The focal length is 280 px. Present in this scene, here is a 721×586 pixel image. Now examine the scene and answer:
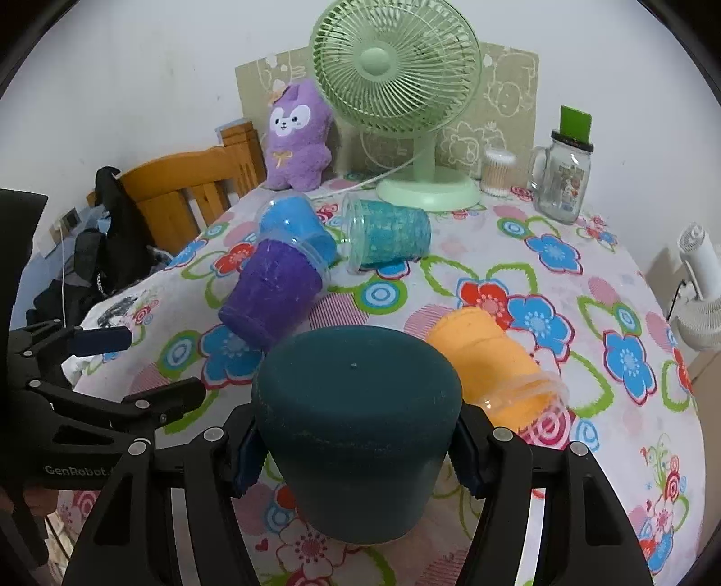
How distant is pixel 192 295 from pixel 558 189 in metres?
0.526

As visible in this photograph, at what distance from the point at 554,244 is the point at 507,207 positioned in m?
0.108

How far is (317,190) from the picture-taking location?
0.468 m

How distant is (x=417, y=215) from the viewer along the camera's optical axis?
0.258 meters

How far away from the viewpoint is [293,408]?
73mm

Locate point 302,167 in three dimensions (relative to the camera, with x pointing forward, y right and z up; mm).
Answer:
(438, -98, 248)

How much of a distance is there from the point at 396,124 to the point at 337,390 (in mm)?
327

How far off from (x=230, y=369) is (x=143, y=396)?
0.390 ft

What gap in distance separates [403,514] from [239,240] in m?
0.385

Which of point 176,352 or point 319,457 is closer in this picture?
point 319,457

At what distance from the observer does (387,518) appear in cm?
8.5

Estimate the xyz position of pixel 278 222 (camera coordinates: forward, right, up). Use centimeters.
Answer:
(26.5, -8.1, 8.7)

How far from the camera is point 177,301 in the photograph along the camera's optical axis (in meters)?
0.285

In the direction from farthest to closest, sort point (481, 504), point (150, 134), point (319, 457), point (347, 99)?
point (150, 134)
point (347, 99)
point (481, 504)
point (319, 457)

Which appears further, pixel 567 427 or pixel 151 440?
pixel 567 427

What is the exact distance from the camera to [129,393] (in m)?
0.195

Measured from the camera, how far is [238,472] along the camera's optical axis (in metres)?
0.065

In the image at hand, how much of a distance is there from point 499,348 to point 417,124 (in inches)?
11.16

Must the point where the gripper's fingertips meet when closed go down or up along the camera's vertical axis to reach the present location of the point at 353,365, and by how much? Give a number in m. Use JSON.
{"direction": "up", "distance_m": 0.018}

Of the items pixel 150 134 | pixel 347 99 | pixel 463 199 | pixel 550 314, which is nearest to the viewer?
pixel 550 314

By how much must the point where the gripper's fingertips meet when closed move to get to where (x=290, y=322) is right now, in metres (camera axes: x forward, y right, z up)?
(0.088, -0.055, 0.025)

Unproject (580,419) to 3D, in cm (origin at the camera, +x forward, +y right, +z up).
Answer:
(14.5, 16.5, -8.3)

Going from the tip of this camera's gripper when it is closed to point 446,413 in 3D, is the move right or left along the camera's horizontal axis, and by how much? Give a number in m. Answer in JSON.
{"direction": "right", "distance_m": 0.025}

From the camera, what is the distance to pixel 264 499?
0.453 ft

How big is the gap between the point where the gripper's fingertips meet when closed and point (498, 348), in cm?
7.5

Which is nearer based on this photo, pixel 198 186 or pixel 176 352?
pixel 176 352

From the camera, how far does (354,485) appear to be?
70mm
